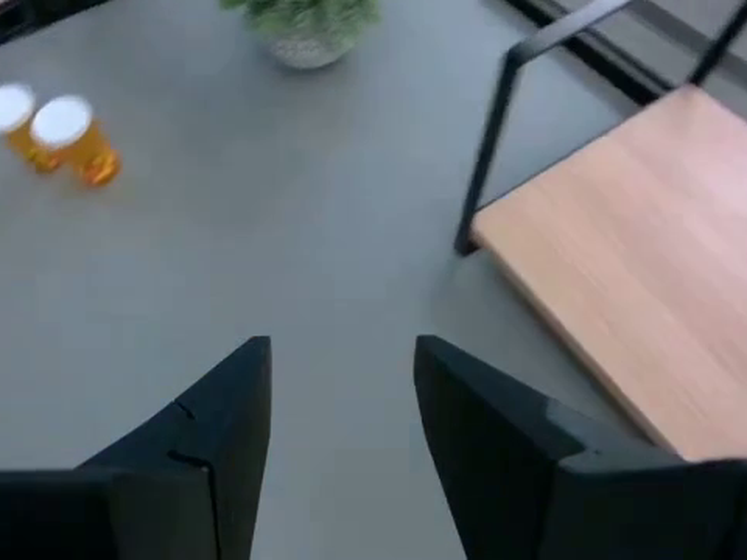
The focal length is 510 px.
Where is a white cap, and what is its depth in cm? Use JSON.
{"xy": [63, 119], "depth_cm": 39.8}
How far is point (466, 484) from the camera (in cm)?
8.1
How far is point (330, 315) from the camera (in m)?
0.366
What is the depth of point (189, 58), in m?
0.495
